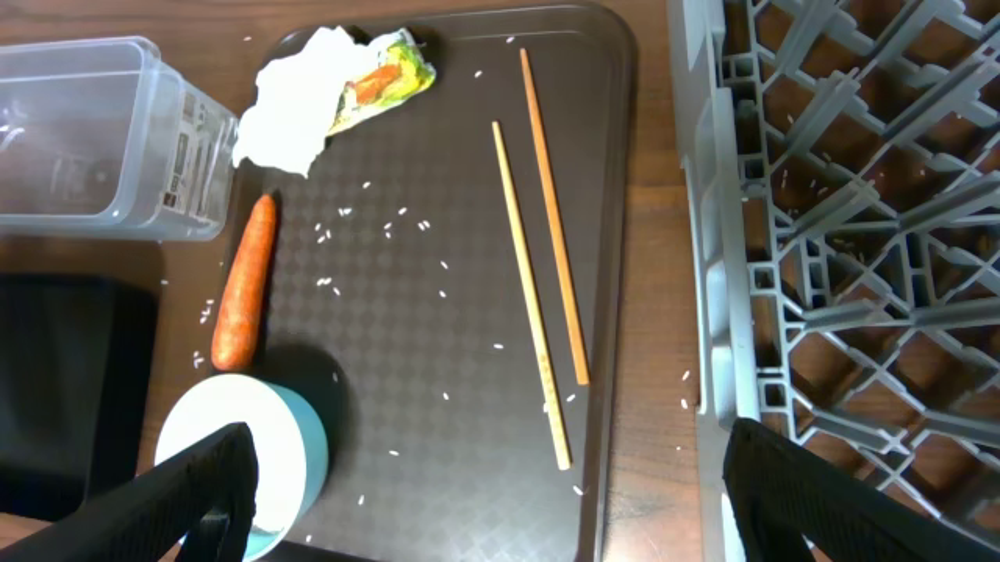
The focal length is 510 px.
Would cropping away the right half of the photo leave the carrot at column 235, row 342 in it?
Answer: yes
To keep a napkin apart from the carrot, which side of the photo, right or left, should it be placed on?
Answer: right
